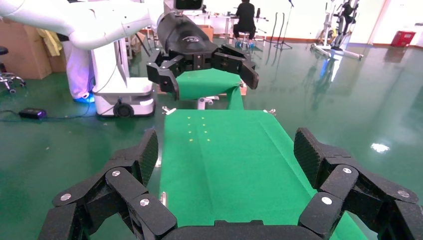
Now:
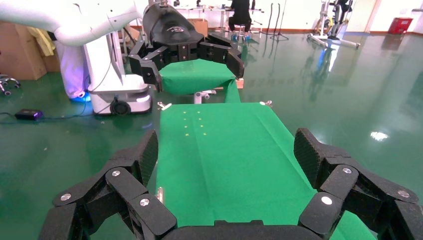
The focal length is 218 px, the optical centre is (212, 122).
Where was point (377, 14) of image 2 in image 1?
[381, 27]
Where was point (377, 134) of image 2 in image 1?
[379, 146]
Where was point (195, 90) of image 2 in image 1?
[199, 96]
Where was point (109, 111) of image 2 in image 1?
[112, 113]
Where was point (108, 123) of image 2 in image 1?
[111, 124]
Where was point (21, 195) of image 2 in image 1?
[22, 194]
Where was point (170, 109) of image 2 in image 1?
[174, 114]
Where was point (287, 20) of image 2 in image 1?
[291, 29]
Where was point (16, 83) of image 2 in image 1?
[21, 81]
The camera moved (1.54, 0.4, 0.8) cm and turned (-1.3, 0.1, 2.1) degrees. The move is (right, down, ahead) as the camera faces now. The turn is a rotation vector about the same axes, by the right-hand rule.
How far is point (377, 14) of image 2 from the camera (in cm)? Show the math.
Same point in image 1: (381, 27)
Lens distortion: small
With the camera's turn undone = (381, 27) rotated by (1.3, -0.1, -2.1) degrees = (378, 15)
Shift in x = 378 - 377 = 1 px, too small to triangulate
Estimated depth ~ 472.5 cm
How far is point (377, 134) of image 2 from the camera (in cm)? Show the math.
Same point in image 1: (379, 146)
Lens distortion: small
With the camera's turn undone = (379, 146) rotated by (1.3, -0.1, -2.1) degrees = (379, 135)
Shift in x = 379 - 377 = 2 px, too small to triangulate
Estimated depth ~ 178.6 cm
